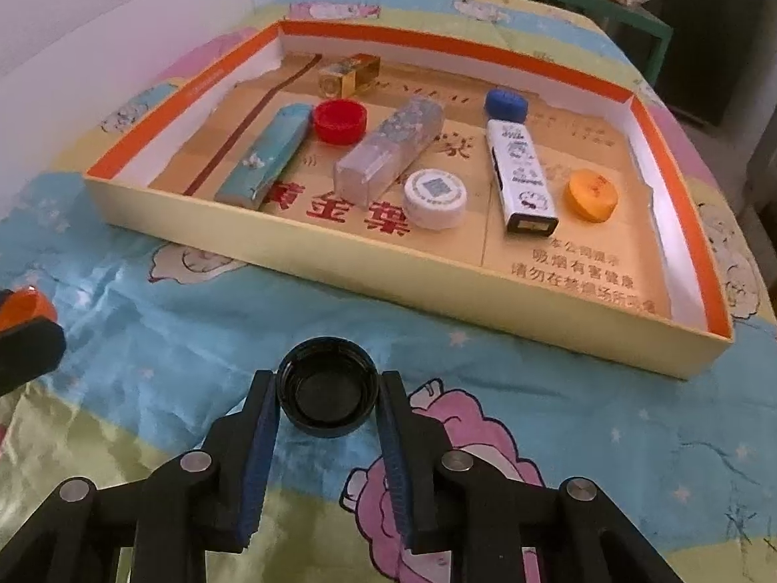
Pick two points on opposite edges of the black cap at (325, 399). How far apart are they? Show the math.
Real size ≈ 3.0 cm
Edges: (324, 437), (329, 338)
Size in pixels = √((329 − 324)² + (437 − 338)²) = 99 px
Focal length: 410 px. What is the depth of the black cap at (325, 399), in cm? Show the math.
Depth = focal length × real size ÷ size in pixels = 410 × 3.0 ÷ 99 = 12.4 cm
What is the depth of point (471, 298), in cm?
13.8
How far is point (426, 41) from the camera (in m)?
0.273
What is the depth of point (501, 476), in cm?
7.2
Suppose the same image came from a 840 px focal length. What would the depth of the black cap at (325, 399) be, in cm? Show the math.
Depth = focal length × real size ÷ size in pixels = 840 × 3.0 ÷ 99 = 25.5 cm
